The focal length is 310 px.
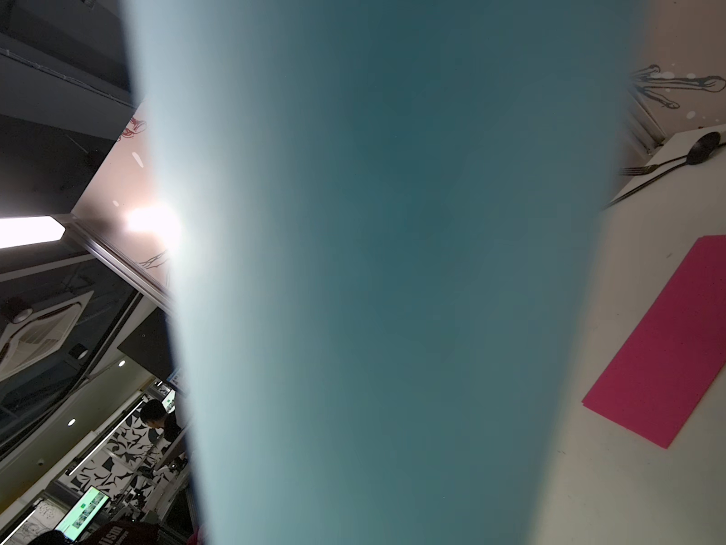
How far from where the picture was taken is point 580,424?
453 millimetres

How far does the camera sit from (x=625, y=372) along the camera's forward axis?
17.83 inches

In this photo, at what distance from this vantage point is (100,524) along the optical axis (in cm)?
254.8

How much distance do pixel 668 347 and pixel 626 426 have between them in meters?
0.12

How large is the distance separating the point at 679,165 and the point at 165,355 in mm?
1246

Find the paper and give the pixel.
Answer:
(374, 283)

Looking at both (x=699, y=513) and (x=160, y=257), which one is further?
(x=160, y=257)

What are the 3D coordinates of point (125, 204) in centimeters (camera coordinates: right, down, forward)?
(-57.9, -15.5, 69.9)

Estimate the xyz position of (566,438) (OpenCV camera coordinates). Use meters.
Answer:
(0.283, 0.218, 0.455)

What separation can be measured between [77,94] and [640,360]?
3.18 m

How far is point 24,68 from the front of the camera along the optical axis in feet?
5.40

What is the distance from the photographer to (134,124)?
2.176 ft

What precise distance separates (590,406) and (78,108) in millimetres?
3212

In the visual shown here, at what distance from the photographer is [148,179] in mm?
693

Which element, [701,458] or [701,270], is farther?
[701,270]

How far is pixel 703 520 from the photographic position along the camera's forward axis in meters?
0.32

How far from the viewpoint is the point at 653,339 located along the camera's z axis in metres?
0.45

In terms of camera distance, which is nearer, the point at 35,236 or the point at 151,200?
the point at 35,236
